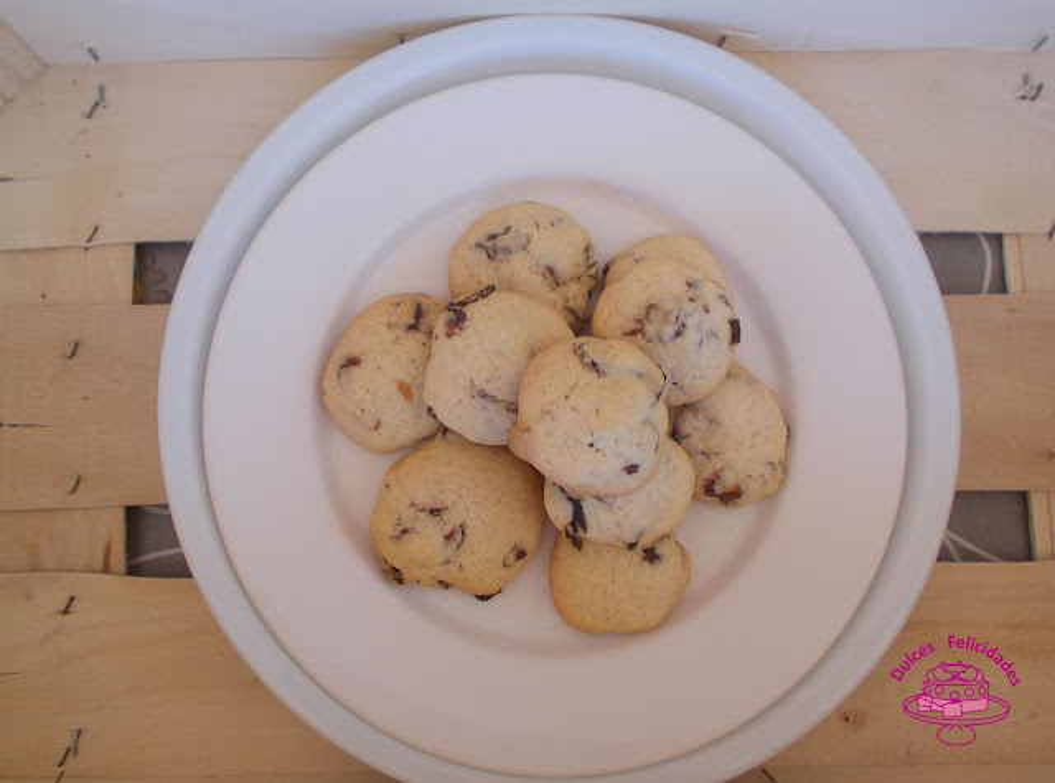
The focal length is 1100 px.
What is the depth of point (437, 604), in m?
0.419
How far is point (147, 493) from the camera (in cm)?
45.5
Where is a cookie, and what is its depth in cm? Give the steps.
Location: (457, 516)
Edges: (370, 529), (541, 503)
Apparent span = √((541 - 370)² + (529 - 503)²) = 173 px
Actual span ≈ 6.3 cm
Distance from the camera = focal length · actual span / apparent span = 1100 · 6.3 / 173 = 40.1 cm
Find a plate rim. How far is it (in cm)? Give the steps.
Location: (272, 262)
Edges: (208, 366), (905, 436)
Apparent span = √((905 - 208)² + (436 - 366)²) = 701 px
Actual span ≈ 26.5 cm
Distance from the camera = focal length · actual span / apparent span = 1100 · 26.5 / 701 = 41.6 cm
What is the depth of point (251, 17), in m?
0.459
